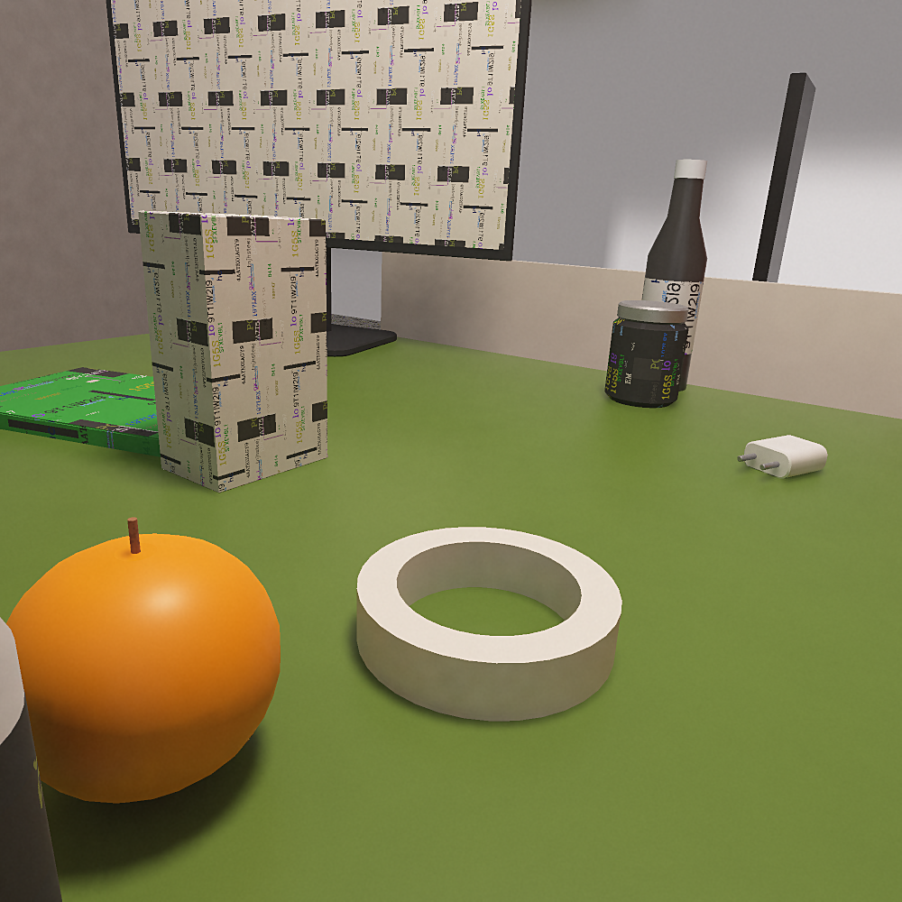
Query: Estimate the extra distance from the camera to the monitor at (328, 120) compared with point (123, 750). (in millimetres) Leave out the unit.
Result: 651
Query: what is distance of point (500, 203) to the camera
(in millimetres) Leave out the unit.
Result: 774
Query: Judging by depth only, is point (601, 353) nearer to the viewer than the jar at (647, 354)?
Result: nope
Query: What distance is the plug at (784, 456) from the camera at, in millimetres? Leave out the unit.
Result: 488
Query: Estimate the distance between the camera and point (61, 547). (in millimetres) Leave out the unit.
Result: 345
Query: Range to point (226, 738), in millimetres? Leave out the unit.
Result: 188
Query: If you measured from the camera, would point (20, 389) or point (152, 673) be closer?
Result: point (152, 673)
Query: How far does the jar at (647, 354) sit from the plug at (784, 456), in millimetres? Leave out the unit.
Result: 192
